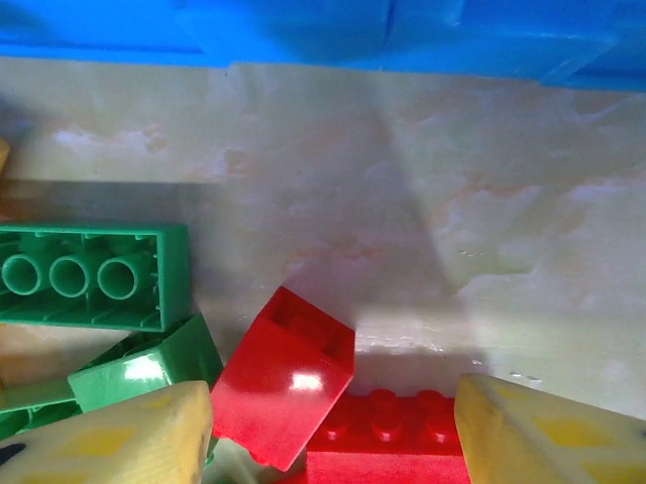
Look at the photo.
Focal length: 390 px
> Suppose something hits the green lego @ (88,276) on the side opposite the red lego @ (288,372). Does the green lego @ (88,276) move right or left in the image?
Right
> Suppose a hand passes sideways just in front of the lens, blocking the green lego @ (88,276) earlier than the red lego @ (288,372). From which side, left or right, did it enter?
Left
